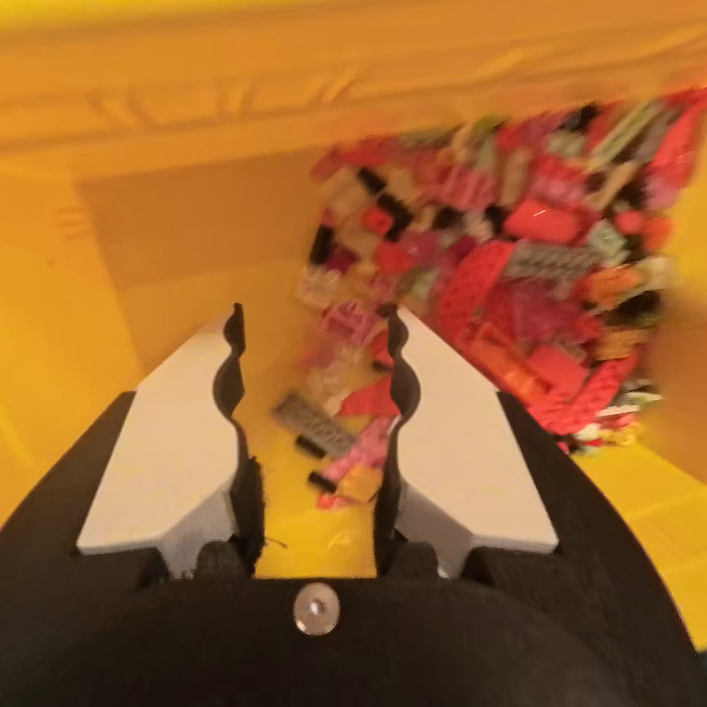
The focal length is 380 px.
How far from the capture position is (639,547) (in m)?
0.066

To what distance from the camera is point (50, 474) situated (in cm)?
6.7

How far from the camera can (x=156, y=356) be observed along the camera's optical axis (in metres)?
0.166

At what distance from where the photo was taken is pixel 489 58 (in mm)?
90

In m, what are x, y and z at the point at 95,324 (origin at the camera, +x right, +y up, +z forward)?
(-0.097, 0.011, 0.134)

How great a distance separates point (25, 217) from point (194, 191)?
59 millimetres

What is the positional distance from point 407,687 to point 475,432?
0.049 m

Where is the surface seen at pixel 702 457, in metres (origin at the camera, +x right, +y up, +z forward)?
(0.175, -0.052, 0.213)

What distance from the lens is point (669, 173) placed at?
18.2 cm

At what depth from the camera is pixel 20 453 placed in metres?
0.094

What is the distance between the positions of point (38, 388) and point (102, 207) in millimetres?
75

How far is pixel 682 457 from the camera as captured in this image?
0.734 ft

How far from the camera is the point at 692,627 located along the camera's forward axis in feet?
0.549

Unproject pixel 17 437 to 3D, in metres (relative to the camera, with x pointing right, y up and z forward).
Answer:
(-0.089, -0.022, 0.093)

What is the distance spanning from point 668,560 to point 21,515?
24.4 centimetres

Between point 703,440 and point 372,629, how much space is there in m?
0.237

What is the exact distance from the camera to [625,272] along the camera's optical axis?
7.70 inches

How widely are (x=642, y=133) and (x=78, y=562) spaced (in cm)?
24.3
